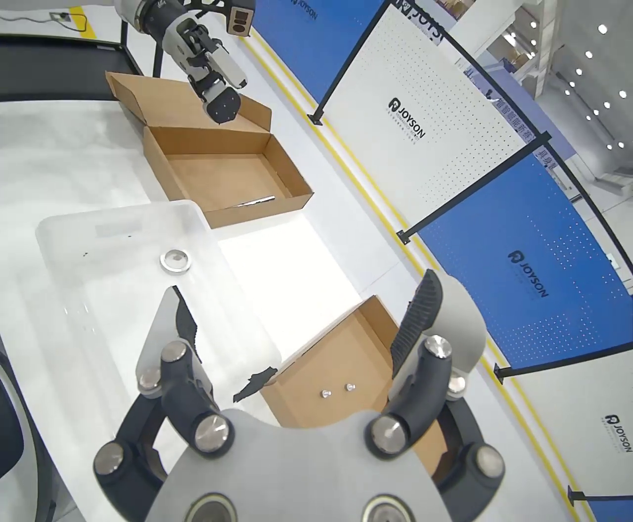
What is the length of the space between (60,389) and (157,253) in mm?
213

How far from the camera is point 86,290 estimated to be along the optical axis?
327 millimetres

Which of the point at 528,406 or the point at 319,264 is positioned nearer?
the point at 319,264

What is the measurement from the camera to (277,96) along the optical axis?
2.094 meters

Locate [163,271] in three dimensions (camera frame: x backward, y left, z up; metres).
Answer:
(-0.395, 0.239, -0.017)

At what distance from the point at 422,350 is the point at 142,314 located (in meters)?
0.395

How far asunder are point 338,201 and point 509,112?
119.8 centimetres

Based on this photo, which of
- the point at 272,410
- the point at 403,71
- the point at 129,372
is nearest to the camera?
the point at 129,372

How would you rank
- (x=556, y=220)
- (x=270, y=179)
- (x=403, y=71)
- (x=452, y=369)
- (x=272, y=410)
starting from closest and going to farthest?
(x=452, y=369) → (x=272, y=410) → (x=270, y=179) → (x=556, y=220) → (x=403, y=71)

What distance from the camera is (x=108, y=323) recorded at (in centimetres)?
32.3

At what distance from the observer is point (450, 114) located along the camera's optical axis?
1516mm

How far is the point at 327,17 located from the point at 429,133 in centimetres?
121.7

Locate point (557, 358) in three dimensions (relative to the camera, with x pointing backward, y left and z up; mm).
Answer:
(-1581, -1790, -684)

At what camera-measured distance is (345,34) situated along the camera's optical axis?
1.682 meters

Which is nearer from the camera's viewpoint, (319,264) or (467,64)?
(319,264)

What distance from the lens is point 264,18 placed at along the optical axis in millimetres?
2027

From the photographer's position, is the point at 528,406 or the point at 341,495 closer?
the point at 341,495

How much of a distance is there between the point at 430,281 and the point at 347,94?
226.7 cm

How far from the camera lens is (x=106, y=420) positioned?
0.904ft

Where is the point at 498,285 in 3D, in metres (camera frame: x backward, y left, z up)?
(-1.694, -1.402, -0.173)

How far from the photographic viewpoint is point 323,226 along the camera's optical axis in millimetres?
1585

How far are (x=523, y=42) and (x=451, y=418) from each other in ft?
11.593

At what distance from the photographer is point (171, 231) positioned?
424 mm
